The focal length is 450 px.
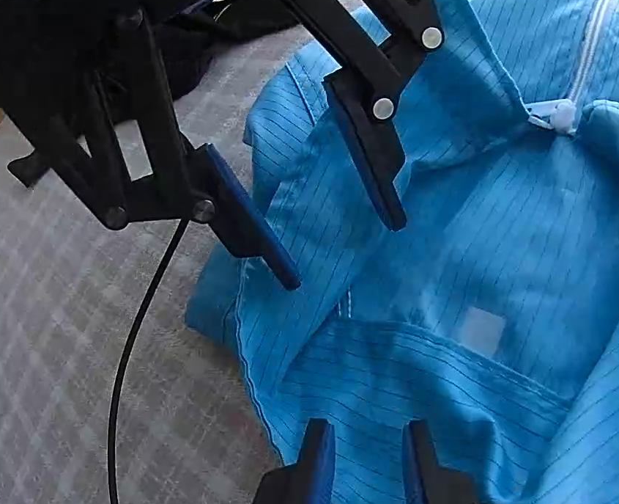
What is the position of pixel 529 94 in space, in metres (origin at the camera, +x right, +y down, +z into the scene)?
(0.109, -0.085, 0.203)

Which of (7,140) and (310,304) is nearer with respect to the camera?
(310,304)

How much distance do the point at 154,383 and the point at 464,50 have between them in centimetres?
24.8

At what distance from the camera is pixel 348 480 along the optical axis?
6.35 inches

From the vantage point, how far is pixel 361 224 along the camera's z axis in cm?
18.7

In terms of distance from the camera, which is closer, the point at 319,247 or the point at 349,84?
the point at 349,84

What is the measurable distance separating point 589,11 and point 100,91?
0.835 feet

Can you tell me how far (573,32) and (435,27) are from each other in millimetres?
143

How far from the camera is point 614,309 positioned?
15.2 centimetres

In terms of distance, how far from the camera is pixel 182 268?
296 millimetres

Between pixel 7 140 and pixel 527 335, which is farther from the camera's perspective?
pixel 7 140

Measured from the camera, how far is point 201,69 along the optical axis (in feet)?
1.293

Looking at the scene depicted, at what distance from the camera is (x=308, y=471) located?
90 millimetres

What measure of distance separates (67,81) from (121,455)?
0.742 feet

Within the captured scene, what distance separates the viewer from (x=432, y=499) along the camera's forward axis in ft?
0.251

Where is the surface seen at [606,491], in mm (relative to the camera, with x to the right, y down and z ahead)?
(101, 80, 114)

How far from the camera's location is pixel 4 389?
13.35 inches

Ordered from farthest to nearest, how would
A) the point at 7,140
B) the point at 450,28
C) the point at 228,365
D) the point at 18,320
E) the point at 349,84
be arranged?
the point at 7,140
the point at 18,320
the point at 228,365
the point at 450,28
the point at 349,84

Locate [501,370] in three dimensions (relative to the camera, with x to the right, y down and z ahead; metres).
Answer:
(0.074, 0.045, 0.160)

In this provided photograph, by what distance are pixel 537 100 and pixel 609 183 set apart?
57 mm

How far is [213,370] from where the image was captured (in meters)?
0.245

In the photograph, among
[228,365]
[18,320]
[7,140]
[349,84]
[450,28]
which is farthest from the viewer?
[7,140]

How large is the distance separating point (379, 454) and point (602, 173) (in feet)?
0.526
